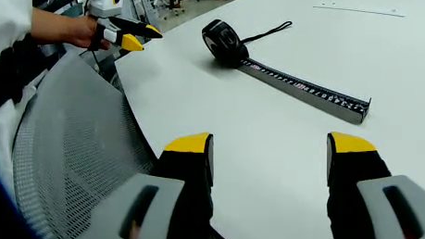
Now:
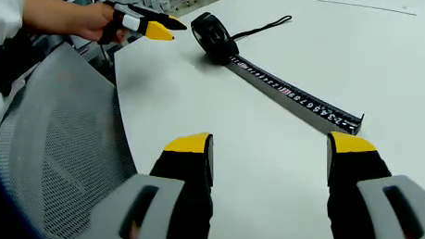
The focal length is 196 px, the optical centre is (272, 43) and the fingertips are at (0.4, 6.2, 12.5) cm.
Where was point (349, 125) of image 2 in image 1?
[360, 108]
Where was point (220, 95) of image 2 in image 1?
[235, 96]
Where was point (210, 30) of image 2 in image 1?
[223, 35]
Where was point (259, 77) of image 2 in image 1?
[274, 76]
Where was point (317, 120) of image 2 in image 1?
[332, 107]
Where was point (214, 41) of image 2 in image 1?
[227, 45]
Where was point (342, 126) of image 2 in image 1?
[354, 109]
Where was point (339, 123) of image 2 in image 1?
[351, 108]
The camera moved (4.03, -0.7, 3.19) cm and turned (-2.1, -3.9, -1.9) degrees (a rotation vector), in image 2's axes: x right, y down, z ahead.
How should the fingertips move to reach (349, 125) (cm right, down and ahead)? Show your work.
Match in image 1: (360, 108)
Lens distortion: too large to triangulate
Depth by eye ≈ 17.0 cm
Right of the camera ≈ 7.7 cm
Down from the camera ≈ 8.0 cm
From the fingertips = (right, down, depth) - fingertips = (7.7, 8.0, 17.0) - (0.4, 6.2, 12.5) = (7.3, 1.8, 4.5) cm
Between the fingers? no
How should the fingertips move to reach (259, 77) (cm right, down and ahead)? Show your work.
Match in image 1: (274, 76)
Lens distortion: small
Without the rotation = (274, 76) rotated by (2.1, 3.9, 1.9) degrees = (286, 69)
Parallax in x = 286 - 259 = 27 px
Pixels from centre = 286 - 272 = 14 px
Depth = (focal length · move right - pixels from centre · move ahead) / parallax = (196 · 4.03 - 14 · 3.19) / 27 = (789.88 - 44.66) / 27 = 745.22 / 27 = 27.6 cm
Right of the camera = (x - centre x) · depth / focal length = (259 - 272) · 27.6 / 196 = -1.8 cm
Down from the camera = (y - centre y) · depth / focal length = (77 - 43) · 27.6 / 196 = 4.8 cm
From the fingertips = (right, down, depth) - fingertips = (-1.8, 4.8, 27.6) - (0.4, 6.2, 12.5) = (-2.2, -1.4, 15.1) cm
Between the fingers? no
